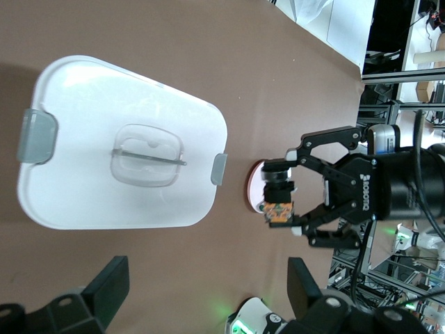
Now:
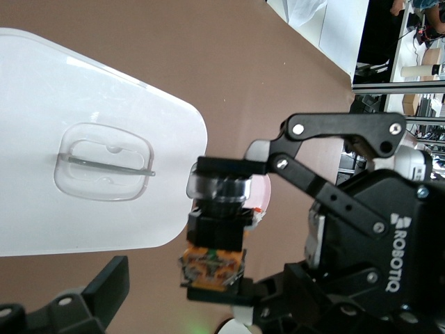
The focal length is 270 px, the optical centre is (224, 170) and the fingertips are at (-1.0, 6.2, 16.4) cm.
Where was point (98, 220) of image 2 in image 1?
[143, 202]
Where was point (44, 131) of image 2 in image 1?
[103, 132]
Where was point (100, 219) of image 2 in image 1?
[144, 201]
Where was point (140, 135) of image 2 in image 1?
[172, 132]
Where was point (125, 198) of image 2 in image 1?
[163, 184]
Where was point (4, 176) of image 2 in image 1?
[77, 168]
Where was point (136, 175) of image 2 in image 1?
[171, 165]
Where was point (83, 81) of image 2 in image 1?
[129, 91]
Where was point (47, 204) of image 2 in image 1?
[106, 189]
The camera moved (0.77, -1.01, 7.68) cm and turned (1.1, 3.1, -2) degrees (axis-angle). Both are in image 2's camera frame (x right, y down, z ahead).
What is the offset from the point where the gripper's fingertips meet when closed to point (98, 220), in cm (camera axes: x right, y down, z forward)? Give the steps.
Match in image 1: (143, 202)
Lens distortion: small
Corrected for the turn = (143, 202) rotated by (-1.1, -3.1, 2) degrees = (125, 205)
Parallax in x = 125 - 98 = 27 px
Pixels from centre = 125 - 224 = -99 px
Depth = (focal length * move right - pixels from centre * move ahead) / parallax = (270 * 0.77 - (-99) * 7.68) / 27 = (207.9 - (-760.32)) / 27 = 968.22 / 27 = 35.9 cm
Right of the camera ≈ -16.9 cm
Down from the camera ≈ 6.8 cm
Offset = (right, down, depth) - fingertips = (-16.9, 6.8, 35.9) - (-1.0, 6.2, 16.4) = (-15.9, 0.6, 19.5) cm
Would the fingertips close on that exact spot? no
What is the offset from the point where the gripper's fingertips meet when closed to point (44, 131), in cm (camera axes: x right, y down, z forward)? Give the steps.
Match in image 1: (103, 132)
Lens distortion: small
Corrected for the turn = (103, 132) rotated by (-1.1, -3.1, 2) degrees = (87, 132)
Parallax in x = 87 - 44 = 43 px
Pixels from centre = 87 - 224 = -137 px
Depth = (focal length * move right - pixels from centre * move ahead) / parallax = (270 * 0.77 - (-137) * 7.68) / 43 = (207.9 - (-1052.16)) / 43 = 1260.06 / 43 = 29.3 cm
Right of the camera ≈ -19.7 cm
Down from the camera ≈ -4.2 cm
Offset = (right, down, depth) - fingertips = (-19.7, -4.2, 29.3) - (-1.0, 6.2, 16.4) = (-18.7, -10.4, 12.9) cm
Would the fingertips close on that exact spot? no
